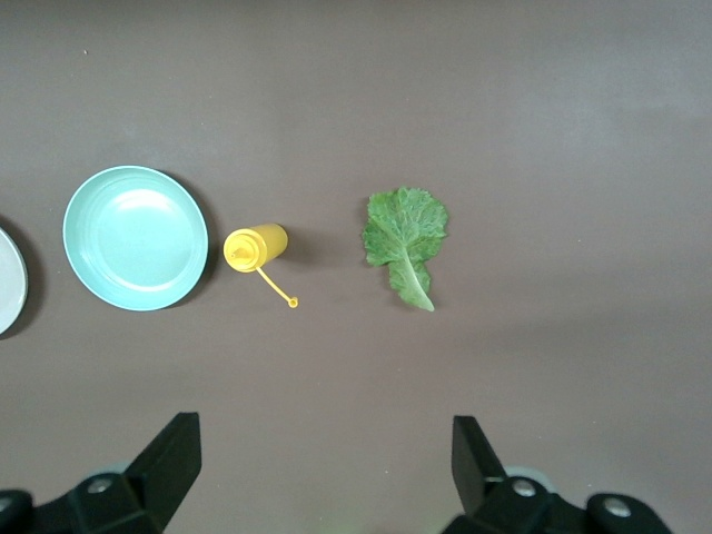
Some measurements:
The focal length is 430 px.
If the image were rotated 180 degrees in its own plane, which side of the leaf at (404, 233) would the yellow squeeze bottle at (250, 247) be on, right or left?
right
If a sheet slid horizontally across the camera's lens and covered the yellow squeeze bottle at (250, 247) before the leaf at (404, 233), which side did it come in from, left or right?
left
